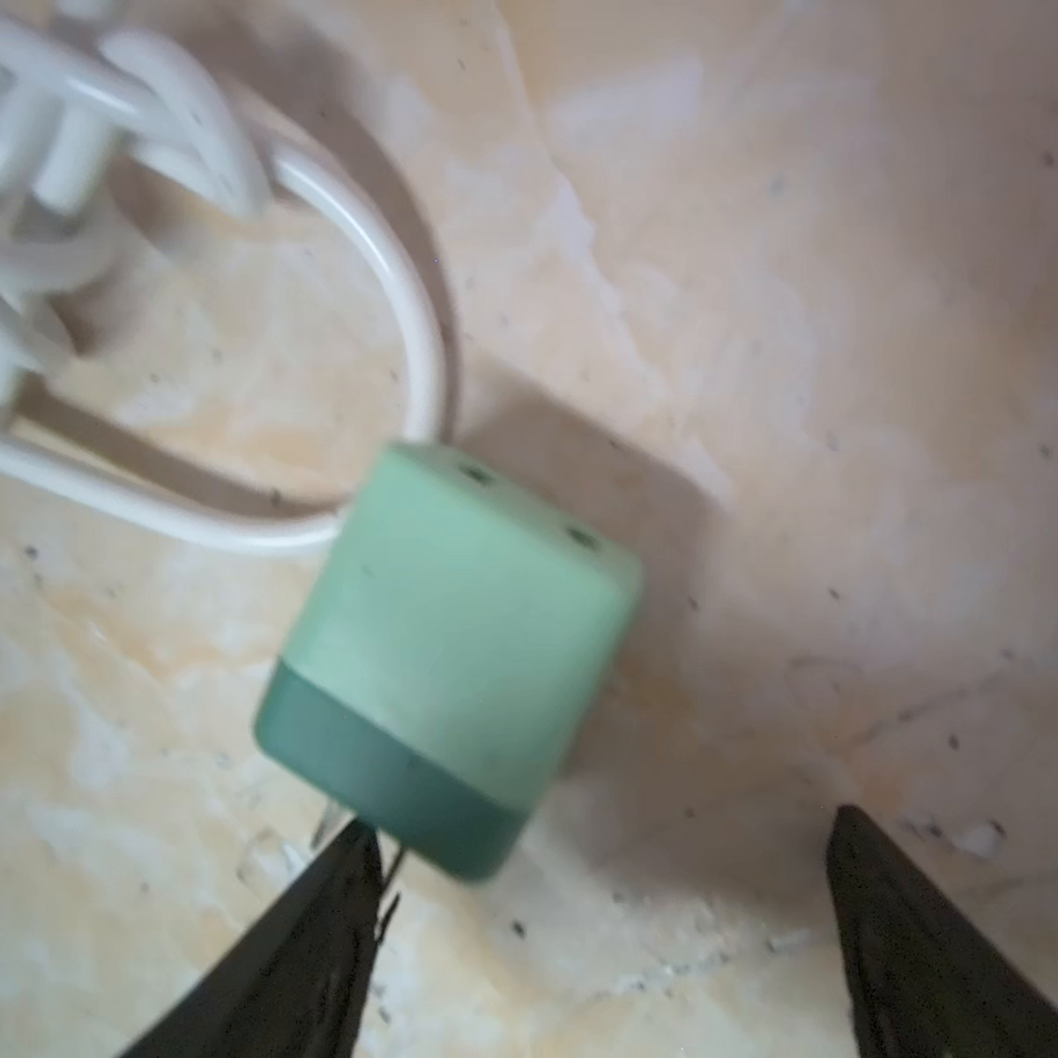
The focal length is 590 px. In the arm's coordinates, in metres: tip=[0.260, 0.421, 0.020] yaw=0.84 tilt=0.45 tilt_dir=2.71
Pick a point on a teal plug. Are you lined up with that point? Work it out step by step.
Teal plug: pixel (453, 644)
Going straight down, the gripper lands at: (597, 823)
Offset right in the image: about -0.014 m
Offset up in the image: about 0.037 m
Image right, in the arm's axes = (cos(yaw), sin(yaw)) = (cos(0.84), sin(0.84)) = (0.667, 0.745)
Image up, in the arm's axes = (-sin(yaw), cos(yaw)) = (-0.745, 0.667)
Move = offset right * image right + offset up * image up = -0.014 * (0.667, 0.745) + 0.037 * (-0.745, 0.667) = (-0.037, 0.014) m
Target = tip + move = (0.260, 0.421) + (-0.037, 0.014) = (0.223, 0.435) m
Length of the move = sqrt((-0.037)^2 + 0.014^2) = 0.040 m
Lined up (within 0.02 m)? 0.040 >= 0.02, so no
